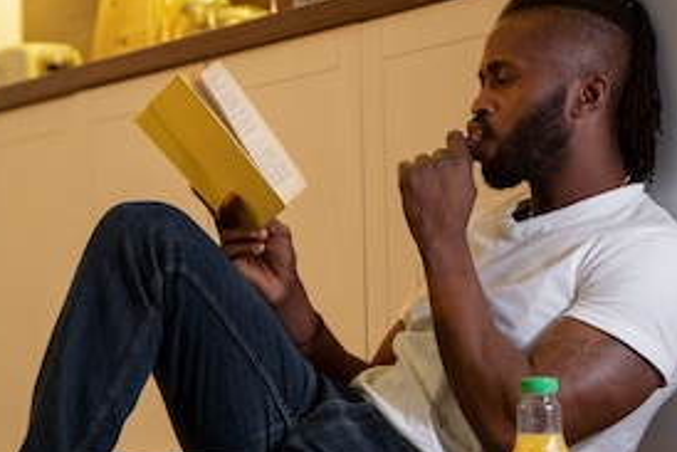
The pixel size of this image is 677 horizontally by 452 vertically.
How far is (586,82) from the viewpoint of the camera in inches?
111

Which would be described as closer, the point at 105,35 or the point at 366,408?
the point at 366,408

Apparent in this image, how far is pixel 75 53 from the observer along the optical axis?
212 inches

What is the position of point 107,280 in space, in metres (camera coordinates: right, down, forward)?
(-0.28, 0.06, 2.60)

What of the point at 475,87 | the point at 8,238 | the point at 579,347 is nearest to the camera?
the point at 579,347

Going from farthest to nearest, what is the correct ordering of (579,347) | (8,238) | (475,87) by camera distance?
(8,238), (475,87), (579,347)

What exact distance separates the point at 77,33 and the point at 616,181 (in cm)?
300

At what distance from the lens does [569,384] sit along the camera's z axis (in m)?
2.47

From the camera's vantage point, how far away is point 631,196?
2.78 m

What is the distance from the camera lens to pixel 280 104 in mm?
3715

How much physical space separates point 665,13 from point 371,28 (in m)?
0.66

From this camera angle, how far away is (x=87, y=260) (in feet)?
8.61

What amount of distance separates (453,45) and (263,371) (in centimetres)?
81

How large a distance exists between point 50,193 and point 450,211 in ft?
6.74

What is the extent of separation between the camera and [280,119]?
372 centimetres

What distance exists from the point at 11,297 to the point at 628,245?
7.38 ft

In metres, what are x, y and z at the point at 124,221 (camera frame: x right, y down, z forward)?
(-0.26, -0.01, 2.64)

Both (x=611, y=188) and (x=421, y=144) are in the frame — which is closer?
(x=611, y=188)

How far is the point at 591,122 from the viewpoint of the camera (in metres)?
2.80

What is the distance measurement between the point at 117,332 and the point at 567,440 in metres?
0.54

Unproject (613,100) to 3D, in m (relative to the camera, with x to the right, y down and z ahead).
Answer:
(0.36, -0.16, 2.84)

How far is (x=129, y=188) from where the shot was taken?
4.25 meters

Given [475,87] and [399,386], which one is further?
[475,87]
